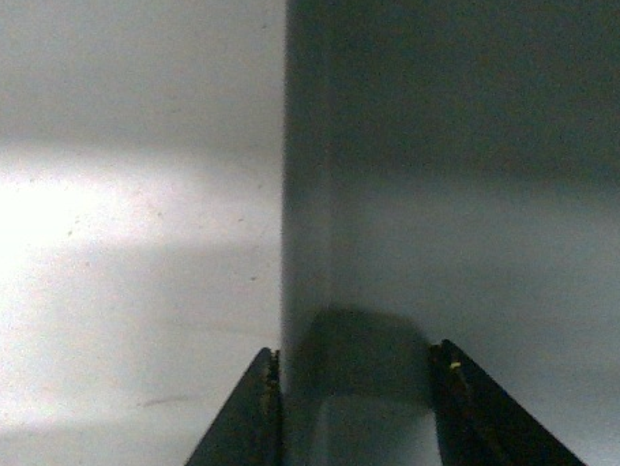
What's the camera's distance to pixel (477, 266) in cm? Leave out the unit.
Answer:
10.4
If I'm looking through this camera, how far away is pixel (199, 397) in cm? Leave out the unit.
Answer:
10.0
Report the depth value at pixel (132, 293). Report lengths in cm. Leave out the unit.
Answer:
10.3
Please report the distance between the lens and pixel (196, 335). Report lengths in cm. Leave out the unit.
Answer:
10.2
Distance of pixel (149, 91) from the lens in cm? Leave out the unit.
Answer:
10.7
